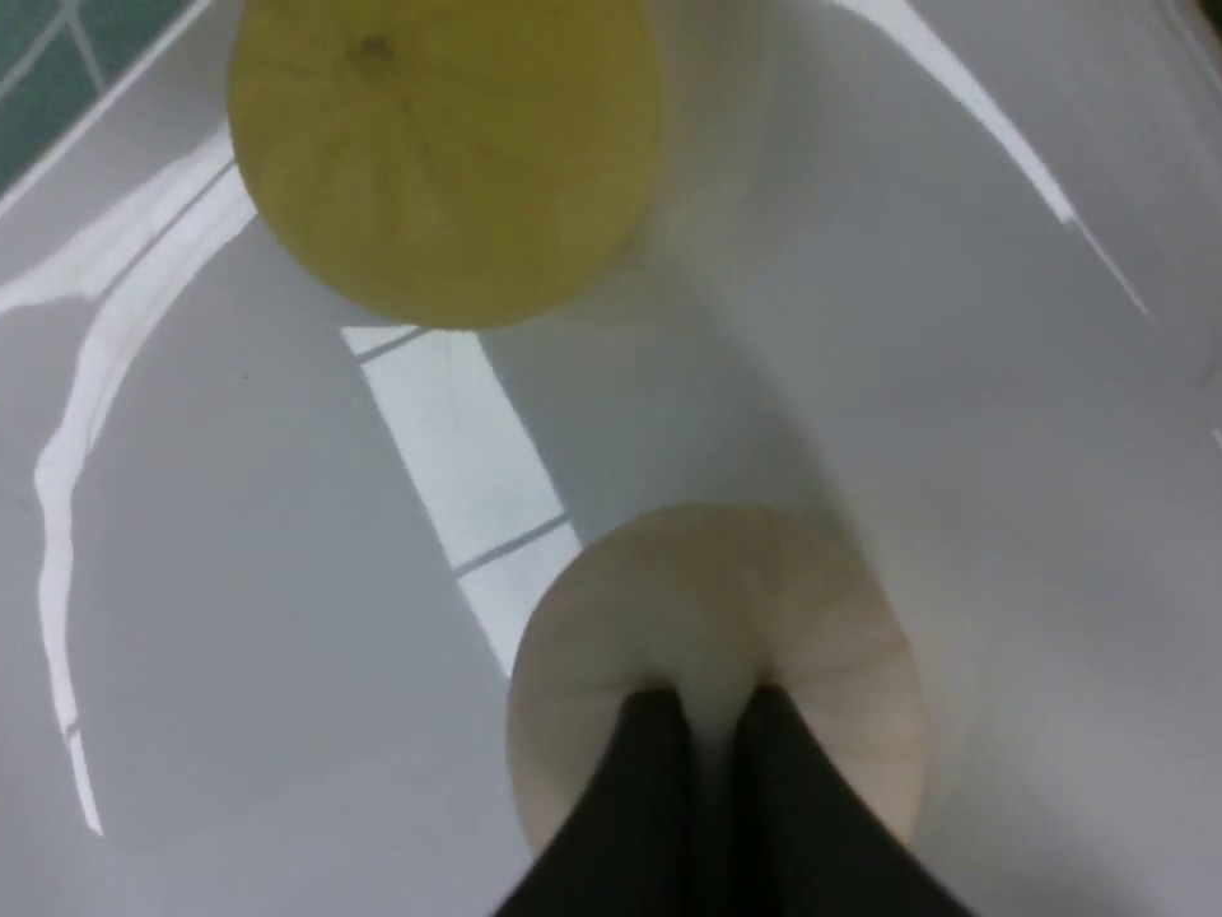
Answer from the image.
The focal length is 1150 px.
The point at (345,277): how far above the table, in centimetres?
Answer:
It's 3.1 cm up.
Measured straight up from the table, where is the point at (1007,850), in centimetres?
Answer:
Its height is 0.0 cm.
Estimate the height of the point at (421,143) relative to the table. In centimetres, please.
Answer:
Its height is 3.2 cm.
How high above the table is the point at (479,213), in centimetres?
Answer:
Its height is 2.6 cm.
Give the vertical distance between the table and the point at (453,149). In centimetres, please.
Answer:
Its height is 3.0 cm.
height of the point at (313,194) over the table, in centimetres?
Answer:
Its height is 3.5 cm.
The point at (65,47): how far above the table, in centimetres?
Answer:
It's 0.0 cm up.
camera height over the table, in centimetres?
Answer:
The camera is at 14.0 cm.
